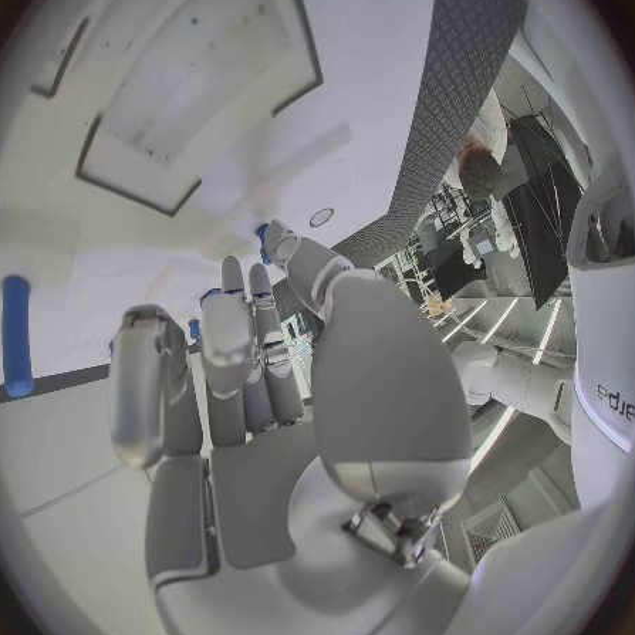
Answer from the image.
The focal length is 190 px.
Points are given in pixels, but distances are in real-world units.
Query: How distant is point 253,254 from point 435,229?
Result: Going straight from point 435,229 to point 253,254 covers 1.968 m.
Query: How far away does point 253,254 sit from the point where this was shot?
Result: Point 253,254 has a depth from the camera of 0.150 m.
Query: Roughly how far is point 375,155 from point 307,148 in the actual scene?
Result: The Euclidean distance from point 375,155 to point 307,148 measures 0.062 m.
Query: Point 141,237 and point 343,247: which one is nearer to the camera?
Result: Looking at point 141,237 and point 343,247, the camera sits closer to point 141,237.
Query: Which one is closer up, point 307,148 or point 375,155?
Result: Between point 307,148 and point 375,155, the one closer to the camera is point 307,148.
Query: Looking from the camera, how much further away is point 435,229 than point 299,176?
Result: Taking point 299,176 as the reference, point 435,229 is farther away by 1.479 m.
